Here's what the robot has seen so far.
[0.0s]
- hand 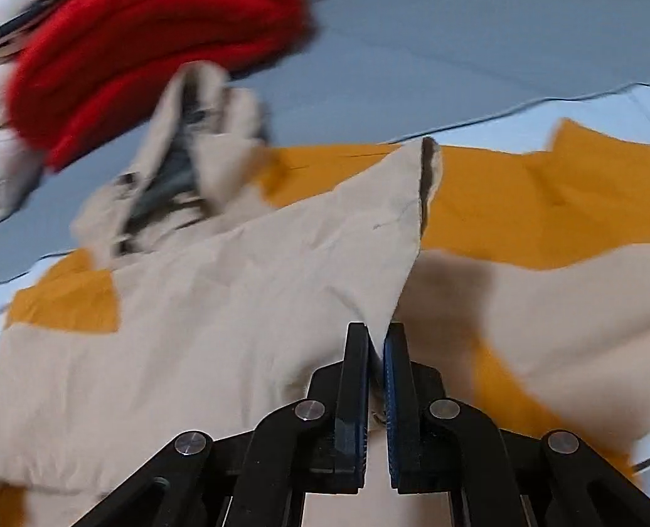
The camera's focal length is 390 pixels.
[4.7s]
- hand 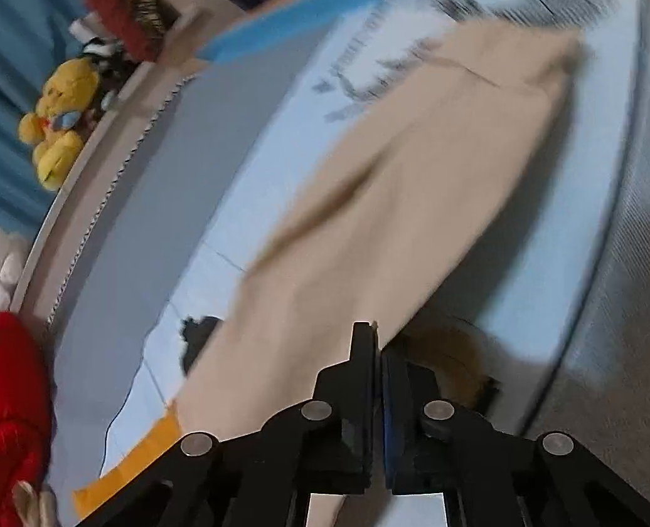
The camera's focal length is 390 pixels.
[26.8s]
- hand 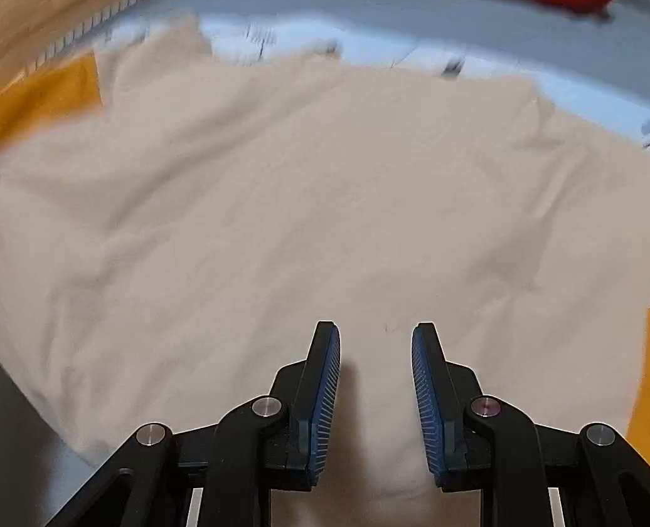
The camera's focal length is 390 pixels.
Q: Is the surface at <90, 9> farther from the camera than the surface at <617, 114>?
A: yes
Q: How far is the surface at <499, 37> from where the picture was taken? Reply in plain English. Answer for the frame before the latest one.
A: 18 centimetres.
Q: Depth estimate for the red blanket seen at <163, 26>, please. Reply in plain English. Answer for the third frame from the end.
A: 46 centimetres.
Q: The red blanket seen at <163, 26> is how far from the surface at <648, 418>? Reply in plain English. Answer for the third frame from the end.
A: Approximately 69 centimetres.
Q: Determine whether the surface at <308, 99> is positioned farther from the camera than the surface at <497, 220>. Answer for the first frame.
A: yes
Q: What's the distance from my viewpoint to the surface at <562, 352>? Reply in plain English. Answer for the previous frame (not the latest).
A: About 12 centimetres.
